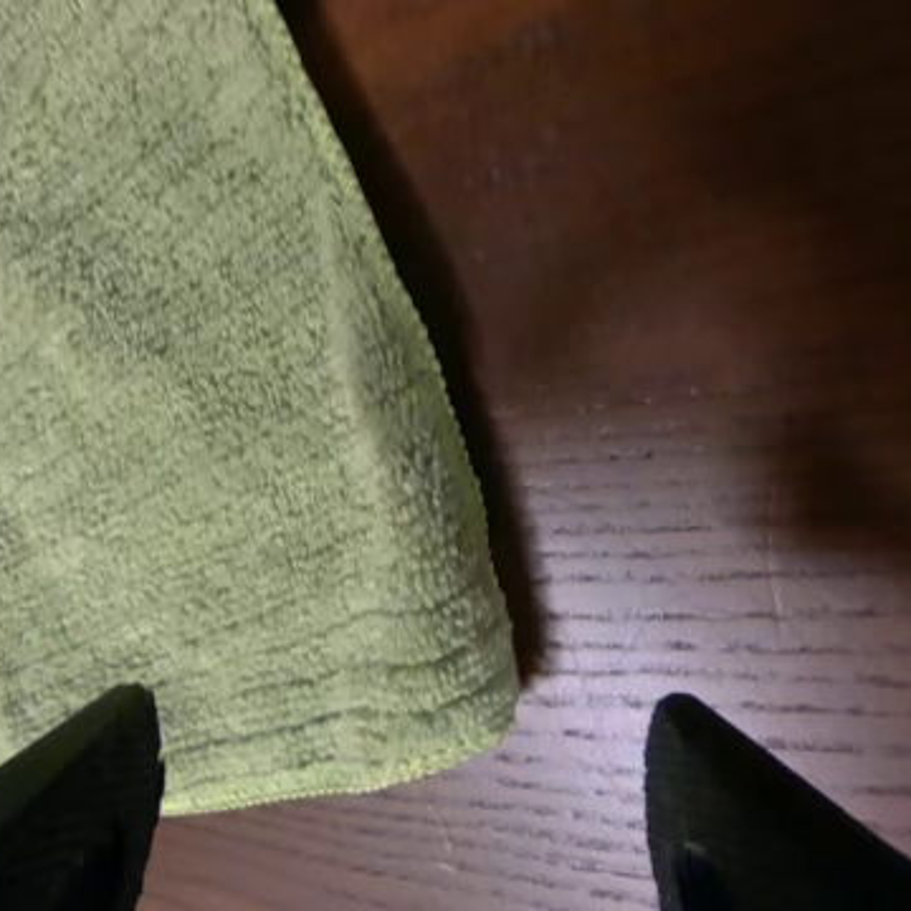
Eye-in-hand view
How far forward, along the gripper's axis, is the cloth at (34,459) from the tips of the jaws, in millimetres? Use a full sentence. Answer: To be level with the cloth at (34,459), the gripper must still advance 81 millimetres.
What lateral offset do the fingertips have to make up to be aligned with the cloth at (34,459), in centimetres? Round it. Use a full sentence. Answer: With respect to the gripper tips, the lateral displacement of the cloth at (34,459) is 8 centimetres left.
